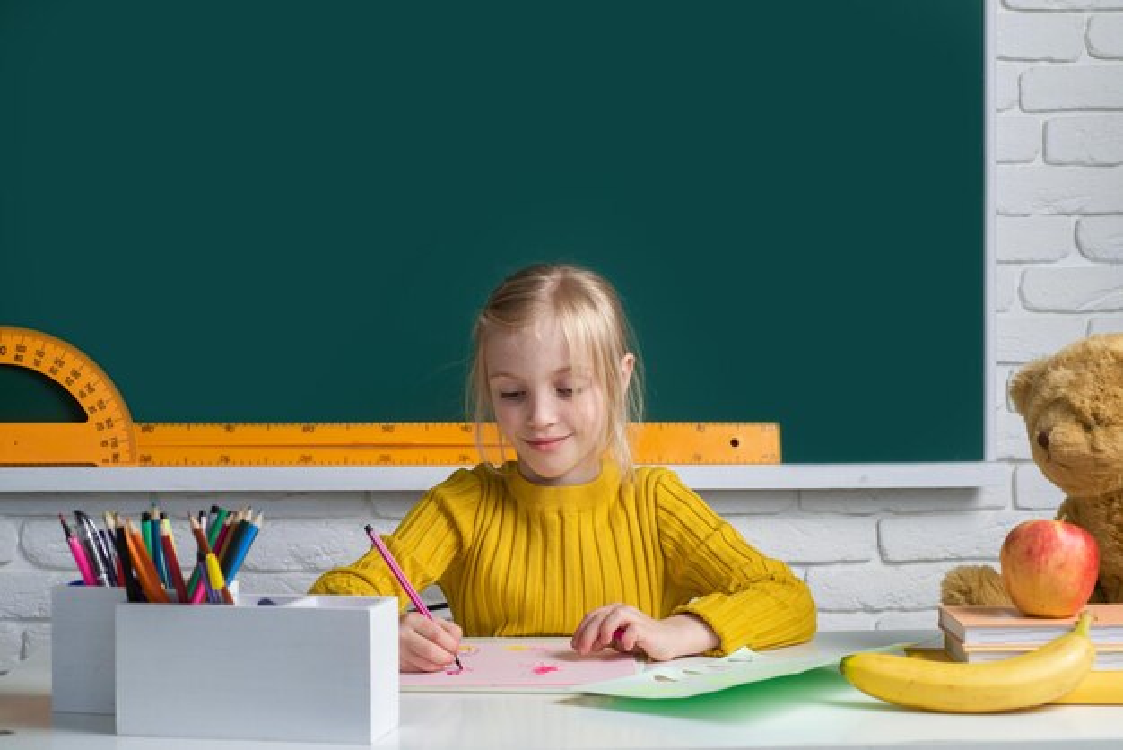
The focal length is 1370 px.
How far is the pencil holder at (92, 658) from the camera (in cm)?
105.0
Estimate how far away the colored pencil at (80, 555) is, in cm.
105.9
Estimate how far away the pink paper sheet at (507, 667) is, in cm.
116.7
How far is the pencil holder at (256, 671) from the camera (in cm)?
95.3
